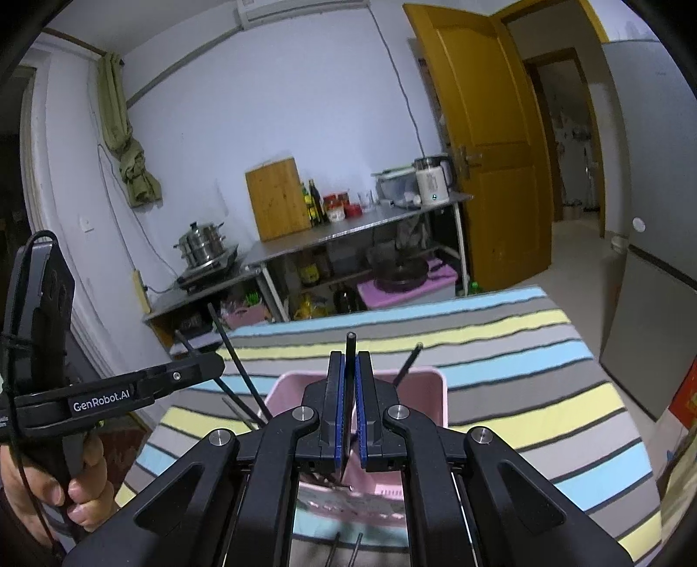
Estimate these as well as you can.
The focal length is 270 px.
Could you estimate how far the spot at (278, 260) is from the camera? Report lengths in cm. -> 146.2 cm
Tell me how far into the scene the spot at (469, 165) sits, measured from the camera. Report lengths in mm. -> 1248 mm
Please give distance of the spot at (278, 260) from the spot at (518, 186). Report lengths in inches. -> 61.2 in
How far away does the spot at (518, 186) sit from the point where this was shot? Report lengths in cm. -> 134.9 cm
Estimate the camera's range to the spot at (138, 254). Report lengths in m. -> 1.189 m
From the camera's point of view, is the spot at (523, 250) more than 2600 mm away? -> no
